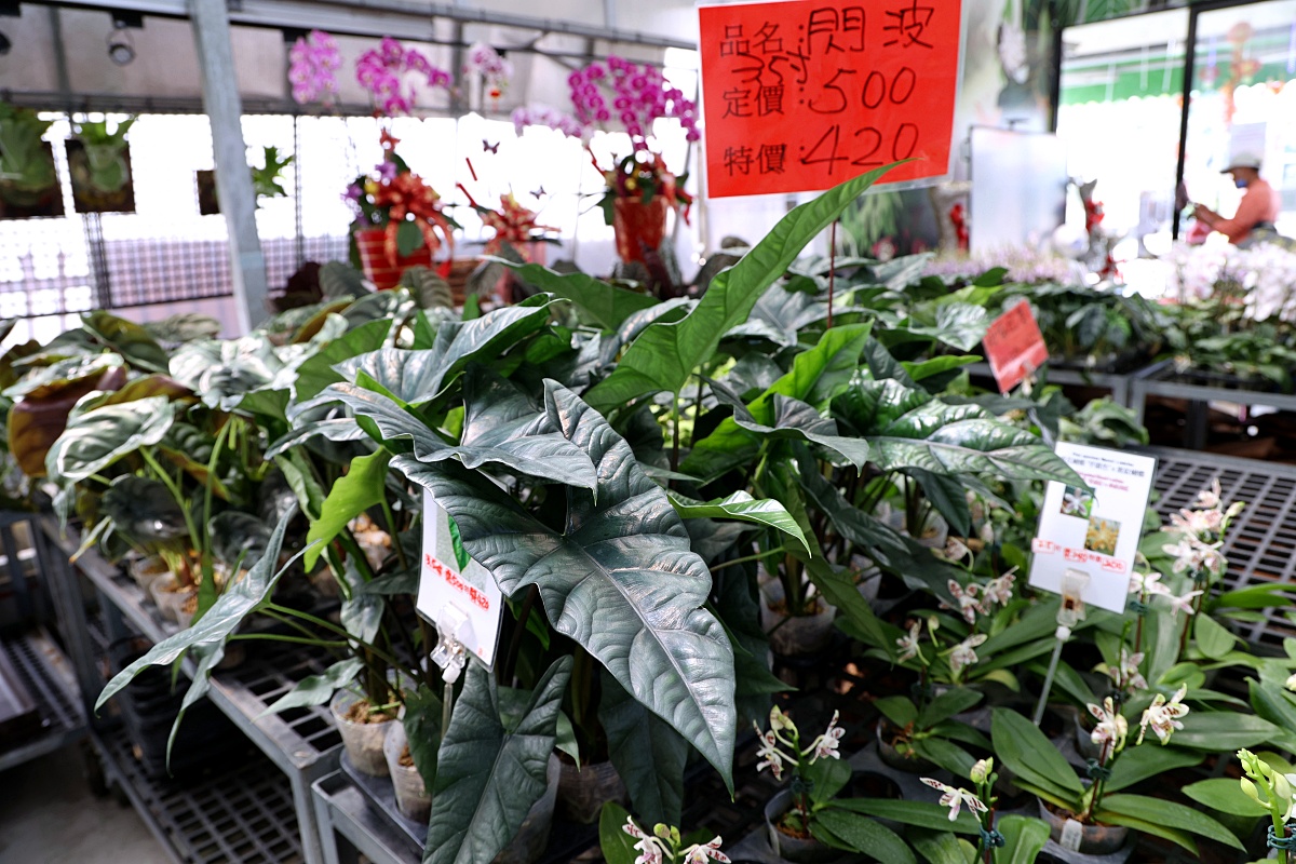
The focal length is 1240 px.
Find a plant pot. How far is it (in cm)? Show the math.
Location: (404, 774)
Edges: (387, 723), (420, 822)
Apparent size = sqrt((420 - 387)^2 + (822 - 723)^2) = 104 px
True size ≈ 8.2 cm
Distance = focal length * true size / apparent size = 1240 * 8.2 / 104 = 97.8 cm
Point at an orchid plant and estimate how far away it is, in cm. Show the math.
Location: (1108, 770)
Edges: (991, 736), (1240, 845)
Apparent size = sqrt((1240 - 991)^2 + (845 - 736)^2) = 272 px
True size ≈ 21.4 cm
Distance = focal length * true size / apparent size = 1240 * 21.4 / 272 = 97.6 cm
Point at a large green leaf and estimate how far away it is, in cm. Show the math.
Location: (607, 576)
Edges: (413, 459), (731, 766)
Apparent size = sqrt((731 - 413)^2 + (766 - 459)^2) = 442 px
True size ≈ 26.9 cm
Distance = focal length * true size / apparent size = 1240 * 26.9 / 442 = 75.5 cm
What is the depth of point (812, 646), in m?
1.232
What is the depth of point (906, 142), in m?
1.132
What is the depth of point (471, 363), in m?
0.941
